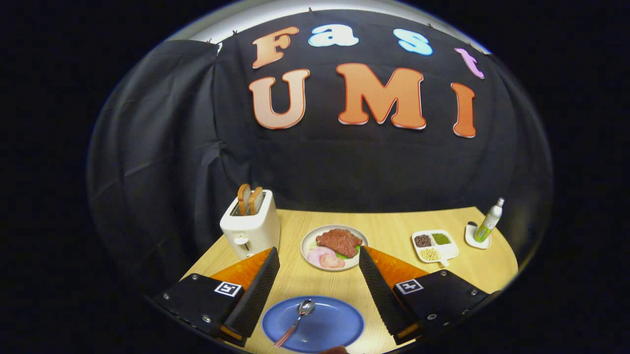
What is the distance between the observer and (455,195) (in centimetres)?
58.4

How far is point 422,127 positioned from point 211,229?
1.24 m

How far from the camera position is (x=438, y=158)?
21.30 inches

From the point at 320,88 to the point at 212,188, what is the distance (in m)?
0.80

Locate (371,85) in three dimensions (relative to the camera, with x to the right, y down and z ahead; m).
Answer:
(0.201, -0.429, 0.487)

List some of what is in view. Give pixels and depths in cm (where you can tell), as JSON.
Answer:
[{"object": "counter", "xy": [393, 223], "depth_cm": 56.0}, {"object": "spoon", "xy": [297, 318]}, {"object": "toaster", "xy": [250, 224], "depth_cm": 34.4}]

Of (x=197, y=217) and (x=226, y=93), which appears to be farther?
(x=197, y=217)

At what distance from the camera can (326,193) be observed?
76.0 cm

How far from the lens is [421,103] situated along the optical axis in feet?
1.52

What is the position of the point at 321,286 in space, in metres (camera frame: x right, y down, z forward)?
(0.005, 0.292, 0.319)

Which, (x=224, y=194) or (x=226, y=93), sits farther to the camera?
(x=224, y=194)

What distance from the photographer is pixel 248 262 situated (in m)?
0.11

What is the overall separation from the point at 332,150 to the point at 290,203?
1.311 ft

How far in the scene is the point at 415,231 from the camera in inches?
19.15

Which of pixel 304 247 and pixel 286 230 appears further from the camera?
pixel 286 230

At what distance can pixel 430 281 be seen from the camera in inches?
2.29

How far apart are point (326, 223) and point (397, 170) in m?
0.39

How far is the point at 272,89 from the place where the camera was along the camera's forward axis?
581 millimetres
